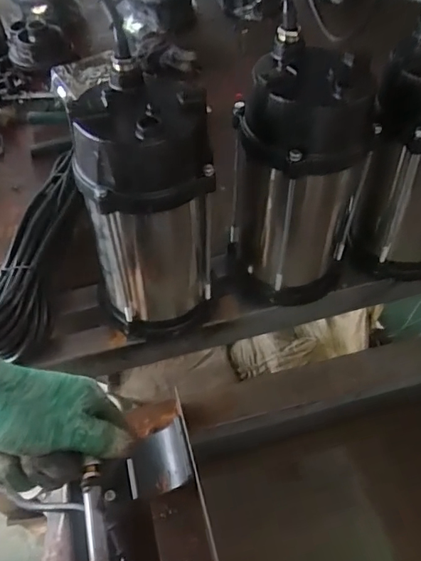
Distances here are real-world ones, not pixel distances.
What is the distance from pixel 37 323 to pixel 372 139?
0.411 metres

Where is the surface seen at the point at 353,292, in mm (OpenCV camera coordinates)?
(182, 16, 622)

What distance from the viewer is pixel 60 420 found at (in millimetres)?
345

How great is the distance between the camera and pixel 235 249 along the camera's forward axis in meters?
0.622

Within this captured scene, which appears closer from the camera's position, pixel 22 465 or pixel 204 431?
pixel 22 465

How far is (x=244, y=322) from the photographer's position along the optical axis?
0.596 meters

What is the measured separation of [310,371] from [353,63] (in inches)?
12.05

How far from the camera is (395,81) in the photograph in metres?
0.452

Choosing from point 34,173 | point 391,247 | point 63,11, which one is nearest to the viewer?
point 391,247

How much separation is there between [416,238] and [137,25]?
31.70 inches

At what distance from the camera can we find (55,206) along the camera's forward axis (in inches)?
24.54

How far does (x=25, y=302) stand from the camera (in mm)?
545

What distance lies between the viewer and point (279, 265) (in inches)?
21.33

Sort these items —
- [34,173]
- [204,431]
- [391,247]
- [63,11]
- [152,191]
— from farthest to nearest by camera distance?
1. [63,11]
2. [34,173]
3. [391,247]
4. [204,431]
5. [152,191]

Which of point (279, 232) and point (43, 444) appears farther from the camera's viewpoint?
point (279, 232)

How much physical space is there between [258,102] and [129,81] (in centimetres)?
11.4

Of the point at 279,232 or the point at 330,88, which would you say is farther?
the point at 279,232

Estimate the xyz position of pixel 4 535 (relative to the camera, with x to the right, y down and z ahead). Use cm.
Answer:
(-49.8, 61.8, 117.6)

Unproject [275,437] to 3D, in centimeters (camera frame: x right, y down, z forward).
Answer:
(7.6, 18.3, 56.5)

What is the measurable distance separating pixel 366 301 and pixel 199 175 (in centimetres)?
32.9

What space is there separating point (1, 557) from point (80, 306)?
0.893 m

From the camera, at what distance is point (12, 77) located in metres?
0.937

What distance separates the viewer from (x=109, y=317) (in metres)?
0.584
